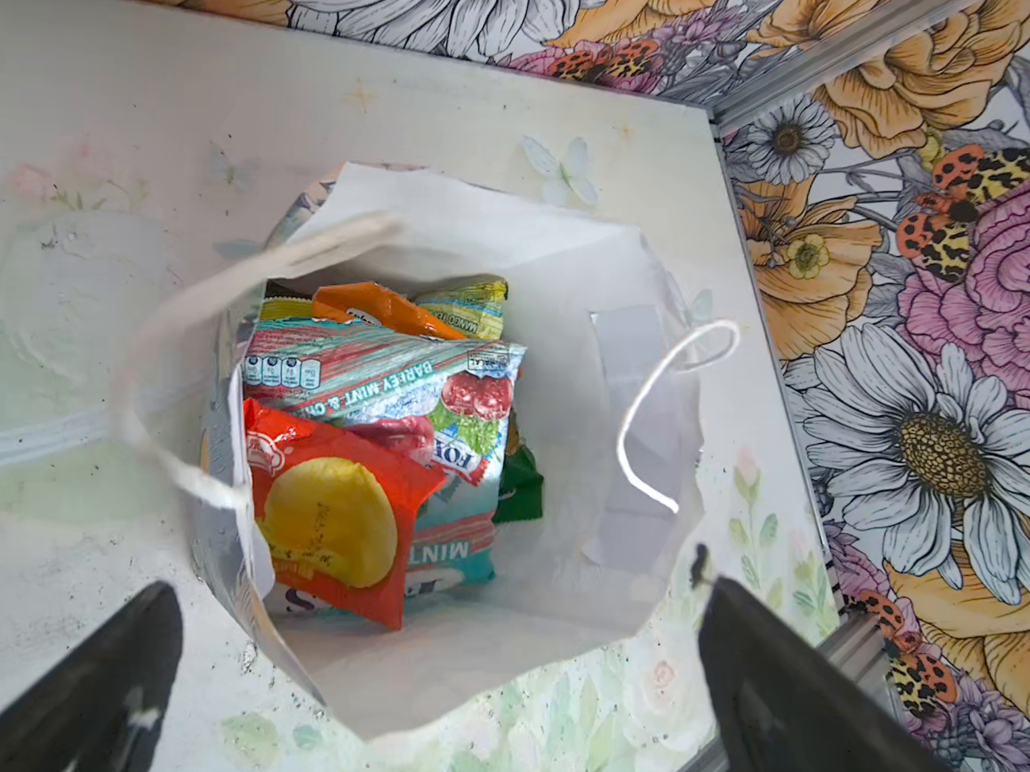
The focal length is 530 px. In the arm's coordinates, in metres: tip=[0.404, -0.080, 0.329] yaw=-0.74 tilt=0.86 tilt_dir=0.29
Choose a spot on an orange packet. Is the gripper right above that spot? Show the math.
Orange packet: pixel (339, 496)
Going straight down, the gripper lands at: (266, 525)
Gap right in the picture: about 0.024 m
Gap up in the picture: about 0.011 m
Picture right, in the arm's axes = (cos(yaw), sin(yaw)) = (cos(-0.74), sin(-0.74)) = (0.738, -0.674)
Picture up, in the arm's axes = (-sin(yaw), cos(yaw)) = (0.674, 0.738)
Move = gap right * picture right + gap up * picture up = 0.024 * (0.738, -0.674) + 0.011 * (0.674, 0.738) = (0.025, -0.008) m
Goal = tip + move = (0.404, -0.080) + (0.025, -0.008) = (0.429, -0.088) m
Distance to move = sqrt(0.025^2 + (-0.008)^2) = 0.026 m
Lined up (within 0.02 m)? 0.026 >= 0.02, so no
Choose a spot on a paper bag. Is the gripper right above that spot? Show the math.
Paper bag: pixel (614, 304)
Going straight down, the gripper lands at: (266, 525)
Gap right in the picture: about 0.152 m
Gap up in the picture: about 0.096 m
Picture right, in the arm's axes = (cos(yaw), sin(yaw)) = (cos(-0.74), sin(-0.74)) = (0.738, -0.674)
Picture up, in the arm's axes = (-sin(yaw), cos(yaw)) = (0.674, 0.738)
Move = gap right * picture right + gap up * picture up = 0.152 * (0.738, -0.674) + 0.096 * (0.674, 0.738) = (0.177, -0.032) m
Goal = tip + move = (0.404, -0.080) + (0.177, -0.032) = (0.581, -0.112) m
Distance to move = sqrt(0.177^2 + (-0.032)^2) = 0.180 m
Lined up (within 0.02 m)? 0.180 >= 0.02, so no
